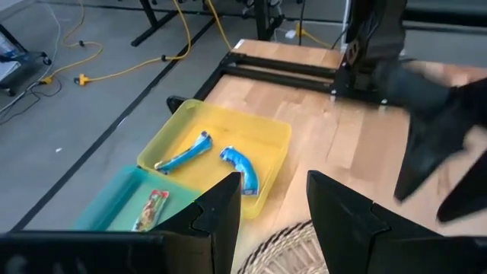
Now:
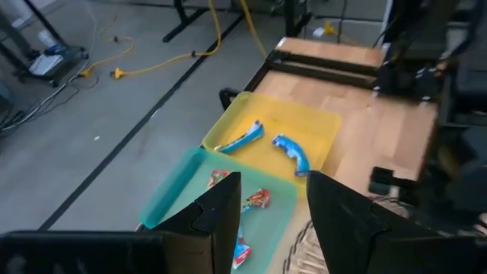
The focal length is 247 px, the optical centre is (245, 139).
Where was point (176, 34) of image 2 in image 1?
[145, 38]
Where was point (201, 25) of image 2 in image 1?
[172, 28]
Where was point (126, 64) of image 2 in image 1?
[92, 69]
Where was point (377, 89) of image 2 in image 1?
[334, 93]
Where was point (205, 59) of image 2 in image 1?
[176, 64]
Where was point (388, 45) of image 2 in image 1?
[347, 45]
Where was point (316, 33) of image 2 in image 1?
[287, 35]
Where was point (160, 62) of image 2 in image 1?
[129, 67]
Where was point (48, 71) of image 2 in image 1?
[3, 78]
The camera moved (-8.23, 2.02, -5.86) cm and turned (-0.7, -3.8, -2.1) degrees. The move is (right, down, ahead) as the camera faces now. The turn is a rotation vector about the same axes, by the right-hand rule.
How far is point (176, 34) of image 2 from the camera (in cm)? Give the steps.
In image 1: (145, 38)
Lens distortion: small
Corrected for the turn = (145, 38) rotated by (0.7, 3.8, 2.1) degrees = (167, 34)
Parallax in x = 167 − 176 = -9 px, too small to triangulate
Estimated depth ≈ 298.7 cm
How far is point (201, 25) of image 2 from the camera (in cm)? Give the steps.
In image 1: (172, 28)
Lens distortion: small
Corrected for the turn = (172, 28) rotated by (0.7, 3.8, 2.1) degrees = (193, 24)
Parallax in x = 193 − 201 = -8 px, too small to triangulate
Estimated depth ≈ 301.8 cm
